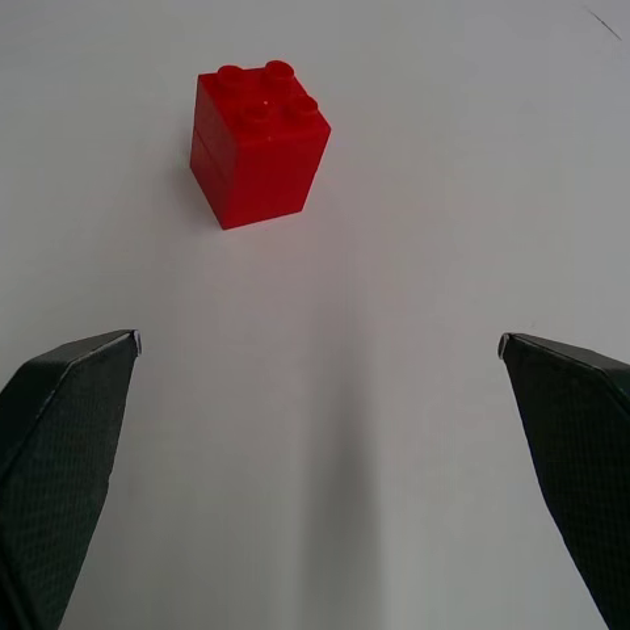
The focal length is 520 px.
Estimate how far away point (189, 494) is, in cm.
13.0
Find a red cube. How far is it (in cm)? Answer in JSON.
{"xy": [259, 143], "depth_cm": 15.1}
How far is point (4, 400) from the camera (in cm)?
6.5
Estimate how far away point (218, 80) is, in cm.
15.5
